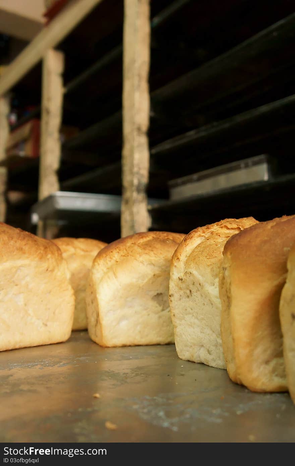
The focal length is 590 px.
In terms of distance from the camera, does the metal container at x=222, y=177 exceed the wooden post at x=50, y=128?
(A) No
(B) Yes
A
In terms of distance from the camera, does the point at x=132, y=86 exceed the point at x=272, y=261?
(A) No
(B) Yes
B
In terms of distance from the camera, does the point at x=66, y=53 exceed the metal baking pan at x=78, y=207?
(A) Yes
(B) No
A
Tell me how far into the scene the point at x=1, y=240 sits, measured from the camera.
(A) 2.0m
(B) 1.2m
(C) 0.4m
(D) 0.7m
B
Tell me how far it is between the point at x=1, y=240 and the metal container at x=222, y=177.
(A) 1.3m
(B) 0.7m
B
